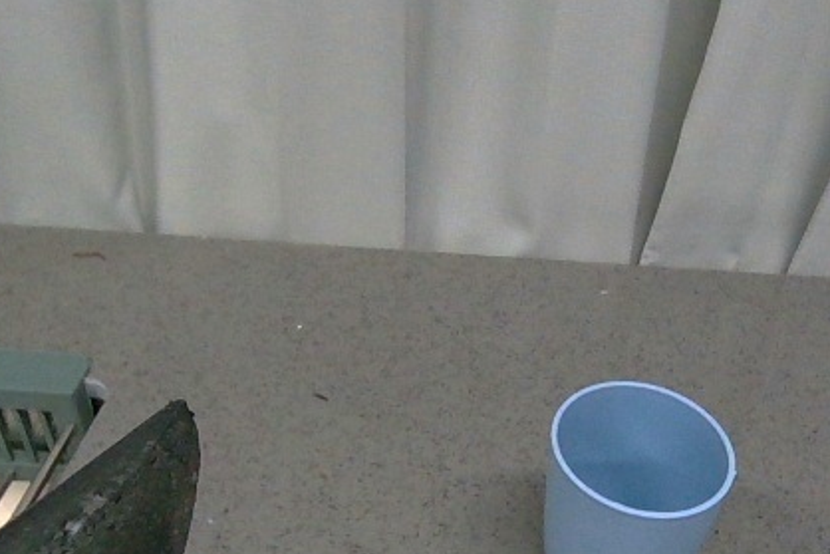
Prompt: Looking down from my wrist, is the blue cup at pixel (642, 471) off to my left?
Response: nope

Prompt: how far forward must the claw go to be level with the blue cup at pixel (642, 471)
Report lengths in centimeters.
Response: 21.5 cm

